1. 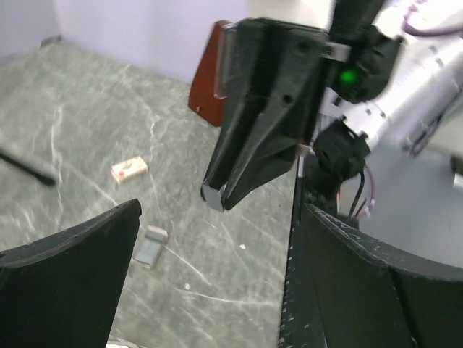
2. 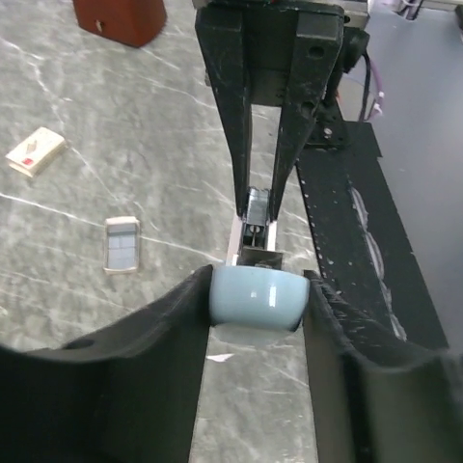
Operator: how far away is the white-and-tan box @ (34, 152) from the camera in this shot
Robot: approx. 40.6 cm
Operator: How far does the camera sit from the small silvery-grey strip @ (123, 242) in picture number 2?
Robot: approx. 38.0 cm
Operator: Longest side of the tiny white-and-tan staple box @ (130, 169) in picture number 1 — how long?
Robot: approx. 5.9 cm
